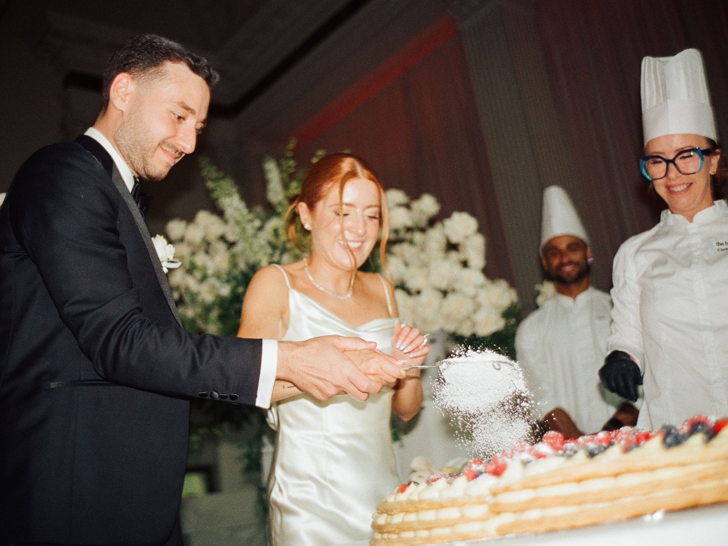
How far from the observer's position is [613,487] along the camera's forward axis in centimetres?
77

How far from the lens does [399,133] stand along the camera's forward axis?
5652 mm

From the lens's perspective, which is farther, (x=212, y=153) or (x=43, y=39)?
(x=212, y=153)

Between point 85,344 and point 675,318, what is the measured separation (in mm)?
1633

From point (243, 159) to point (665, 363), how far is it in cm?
605

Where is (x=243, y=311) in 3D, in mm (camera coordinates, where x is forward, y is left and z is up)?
(1744, 359, -115)

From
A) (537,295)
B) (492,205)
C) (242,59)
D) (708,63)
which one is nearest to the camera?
(708,63)

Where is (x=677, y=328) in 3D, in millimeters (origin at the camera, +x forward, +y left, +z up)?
(1807, -952, -167)

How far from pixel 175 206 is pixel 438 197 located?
3.22 meters

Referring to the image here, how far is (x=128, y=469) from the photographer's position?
1061 mm

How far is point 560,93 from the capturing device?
148 inches

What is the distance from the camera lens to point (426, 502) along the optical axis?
90 centimetres

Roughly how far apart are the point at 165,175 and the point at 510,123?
315 centimetres

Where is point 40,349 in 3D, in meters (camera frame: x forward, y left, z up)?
(1.06, 0.59, -0.14)

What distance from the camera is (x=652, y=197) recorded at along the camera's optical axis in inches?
81.1

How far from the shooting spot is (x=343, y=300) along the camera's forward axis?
1.92 m

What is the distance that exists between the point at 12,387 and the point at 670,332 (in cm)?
176

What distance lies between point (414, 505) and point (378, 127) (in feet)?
17.3

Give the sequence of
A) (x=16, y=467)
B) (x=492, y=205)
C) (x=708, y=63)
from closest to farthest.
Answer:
(x=16, y=467), (x=708, y=63), (x=492, y=205)

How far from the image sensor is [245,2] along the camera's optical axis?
622 centimetres

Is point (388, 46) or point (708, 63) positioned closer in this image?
point (708, 63)

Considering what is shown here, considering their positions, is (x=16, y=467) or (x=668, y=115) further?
(x=668, y=115)

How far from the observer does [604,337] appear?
276 cm
